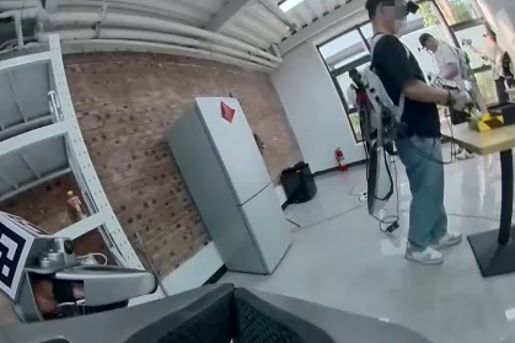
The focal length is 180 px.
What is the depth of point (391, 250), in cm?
106.6
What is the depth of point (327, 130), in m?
3.365
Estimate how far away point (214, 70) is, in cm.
231.5
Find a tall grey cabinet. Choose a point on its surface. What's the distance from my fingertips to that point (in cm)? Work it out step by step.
Where the fingertips would meet: pixel (225, 283), depth: about 10.7 cm
Tall grey cabinet: pixel (230, 183), depth: about 132.4 cm
Forward = object depth - fingertip depth = 132.4 - 10.7 = 121.7 cm
Right of the fingertips: about -3.8 cm
Down from the fingertips: about -14.6 cm
Straight-line distance = sqrt(forward^2 + right^2 + down^2) = sqrt(121.7^2 + (-3.8)^2 + (-14.6)^2) = 122.6 cm
